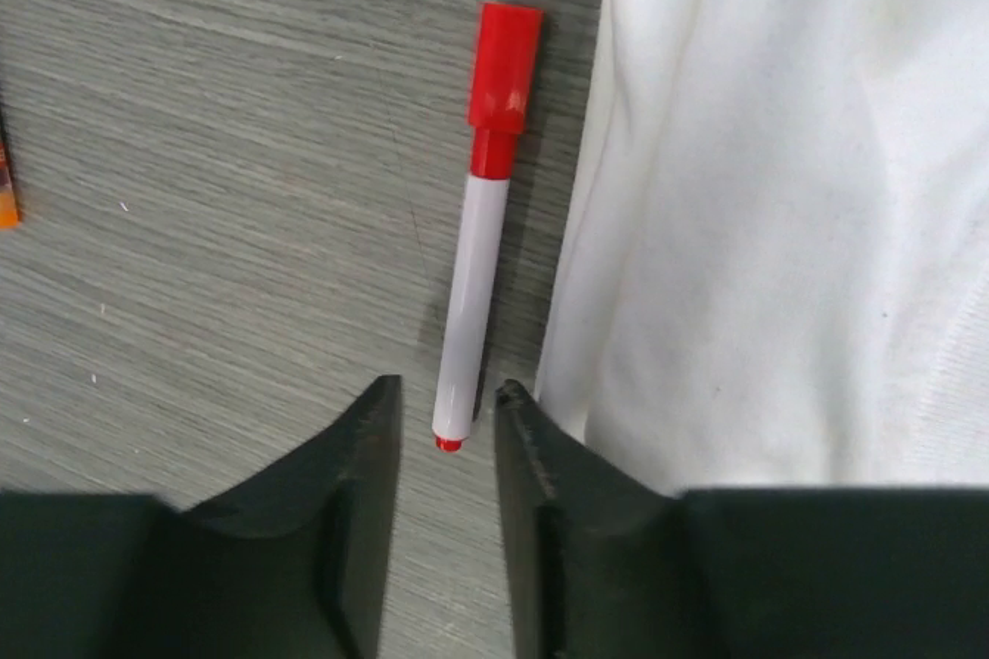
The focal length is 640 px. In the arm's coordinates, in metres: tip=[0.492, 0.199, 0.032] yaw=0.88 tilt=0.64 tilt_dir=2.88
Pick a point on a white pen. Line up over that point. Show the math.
White pen: pixel (476, 269)
Spot straight below the gripper: (451, 380)
Gap right in the picture ≈ 0.006 m
Gap up in the picture ≈ 0.029 m
Picture right, in the arm's axes = (cos(yaw), sin(yaw)) = (cos(0.88), sin(0.88)) = (0.637, 0.771)
Picture up, in the arm's axes = (-sin(yaw), cos(yaw)) = (-0.771, 0.637)
Move = gap right × picture right + gap up × picture up = 0.006 × (0.637, 0.771) + 0.029 × (-0.771, 0.637) = (-0.019, 0.023) m
Target = tip + move = (0.492, 0.199) + (-0.019, 0.023) = (0.473, 0.222) m
Length of the move = √((-0.019)² + 0.023²) = 0.030 m
Lined up before the move (within 0.02 m)? 0.030 ≥ 0.02, so no
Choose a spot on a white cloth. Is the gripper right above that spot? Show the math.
White cloth: pixel (842, 218)
Spot straight below the gripper: (451, 380)
Gap right in the picture ≈ 0.073 m
Gap up in the picture ≈ 0.046 m
Picture right, in the arm's axes = (cos(yaw), sin(yaw)) = (cos(0.88), sin(0.88)) = (0.637, 0.771)
Picture up, in the arm's axes = (-sin(yaw), cos(yaw)) = (-0.771, 0.637)
Move = gap right × picture right + gap up × picture up = 0.073 × (0.637, 0.771) + 0.046 × (-0.771, 0.637) = (0.011, 0.086) m
Target = tip + move = (0.492, 0.199) + (0.011, 0.086) = (0.503, 0.285) m
Length of the move = √(0.011² + 0.086²) = 0.087 m
Lined up (within 0.02 m)? 0.087 ≥ 0.02, so no
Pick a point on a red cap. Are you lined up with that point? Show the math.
Red cap: pixel (503, 62)
Spot straight below the gripper: (451, 380)
Gap right in the picture ≈ 0.012 m
Gap up in the picture ≈ 0.071 m
Picture right, in the arm's axes = (cos(yaw), sin(yaw)) = (cos(0.88), sin(0.88)) = (0.637, 0.771)
Picture up, in the arm's axes = (-sin(yaw), cos(yaw)) = (-0.771, 0.637)
Move = gap right × picture right + gap up × picture up = 0.012 × (0.637, 0.771) + 0.071 × (-0.771, 0.637) = (-0.047, 0.054) m
Target = tip + move = (0.492, 0.199) + (-0.047, 0.054) = (0.445, 0.253) m
Length of the move = √((-0.047)² + 0.054²) = 0.072 m
Lined up (within 0.02 m)? 0.072 ≥ 0.02, so no
